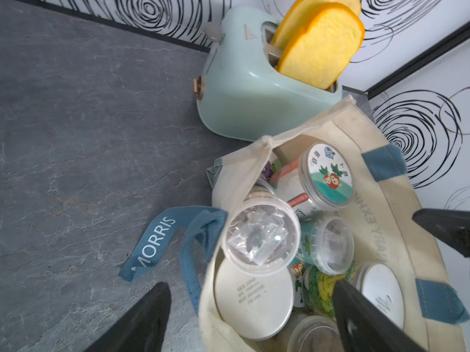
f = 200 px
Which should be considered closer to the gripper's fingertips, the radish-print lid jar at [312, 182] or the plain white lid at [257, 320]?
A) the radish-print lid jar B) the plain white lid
B
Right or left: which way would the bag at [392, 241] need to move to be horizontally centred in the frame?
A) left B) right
A
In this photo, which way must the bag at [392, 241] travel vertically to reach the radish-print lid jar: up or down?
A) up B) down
A
